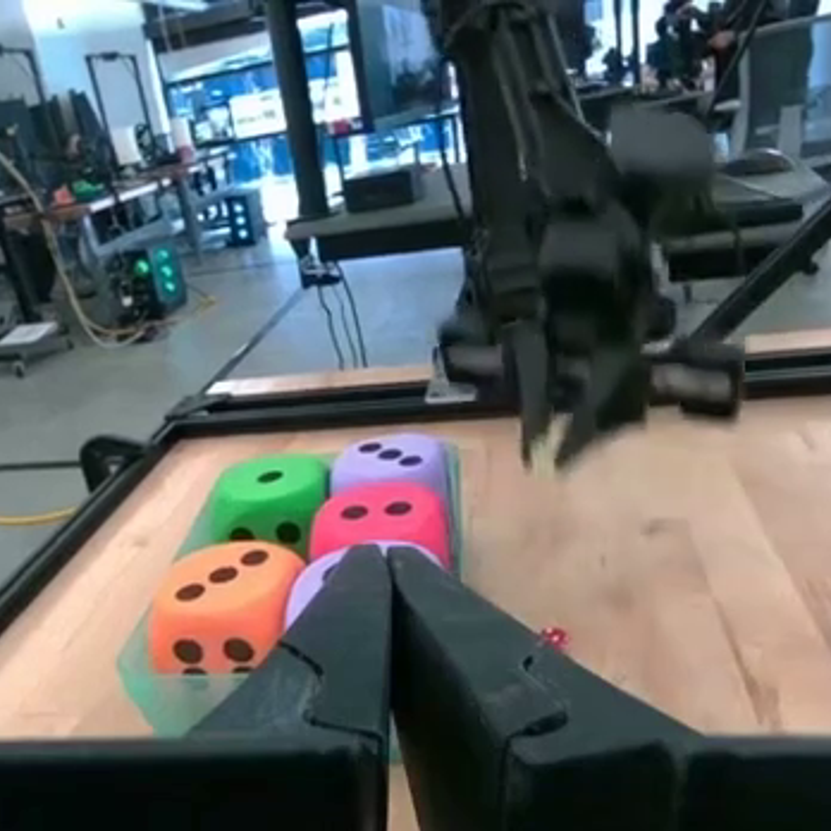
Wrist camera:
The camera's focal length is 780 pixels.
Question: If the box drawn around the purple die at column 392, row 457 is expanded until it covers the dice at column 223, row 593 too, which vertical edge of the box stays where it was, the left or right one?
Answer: Right.

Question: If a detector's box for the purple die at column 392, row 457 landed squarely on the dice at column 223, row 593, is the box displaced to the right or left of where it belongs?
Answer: Left.

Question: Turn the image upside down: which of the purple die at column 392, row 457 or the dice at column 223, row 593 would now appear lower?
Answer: The purple die.

